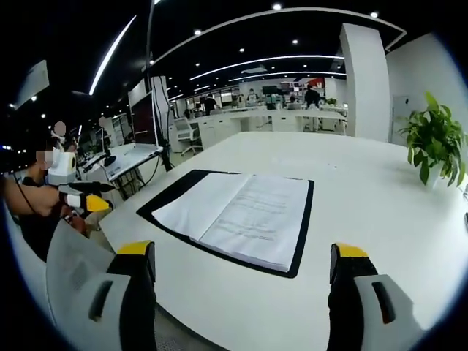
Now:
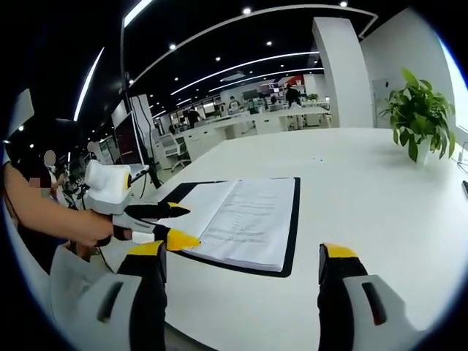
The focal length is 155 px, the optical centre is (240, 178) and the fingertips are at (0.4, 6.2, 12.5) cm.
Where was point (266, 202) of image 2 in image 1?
[279, 200]
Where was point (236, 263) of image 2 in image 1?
[245, 259]
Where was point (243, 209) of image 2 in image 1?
[255, 204]
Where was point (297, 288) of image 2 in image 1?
[303, 290]
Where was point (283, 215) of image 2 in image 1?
[294, 216]
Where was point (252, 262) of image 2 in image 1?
[261, 259]
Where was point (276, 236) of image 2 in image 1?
[286, 236]
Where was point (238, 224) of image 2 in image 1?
[249, 219]
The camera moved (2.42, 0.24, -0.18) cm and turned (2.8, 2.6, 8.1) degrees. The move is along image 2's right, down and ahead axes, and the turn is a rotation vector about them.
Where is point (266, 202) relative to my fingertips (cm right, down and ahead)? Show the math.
In image 1: (279, 200)
Lens distortion: small
With the camera's turn undone = (279, 200) rotated by (-2.8, -2.6, -8.1) degrees = (275, 202)
Disparity in x = 275 - 266 = 9 px, too small to triangulate
Depth: about 37.9 cm
Right of the camera: about 6.6 cm
Down from the camera: about 5.8 cm
Offset = (right, down, depth) - fingertips = (6.6, 5.8, 37.9) - (0.4, 6.2, 12.5) = (6.2, -0.4, 25.4) cm
Between the fingers? no
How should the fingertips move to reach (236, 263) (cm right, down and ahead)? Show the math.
In image 1: (245, 259)
Lens distortion: too large to triangulate
Depth: about 24.0 cm
Right of the camera: about -0.6 cm
Down from the camera: about 14.7 cm
Offset = (right, down, depth) - fingertips = (-0.6, 14.7, 24.0) - (0.4, 6.2, 12.5) = (-1.0, 8.5, 11.5) cm
Between the fingers? no
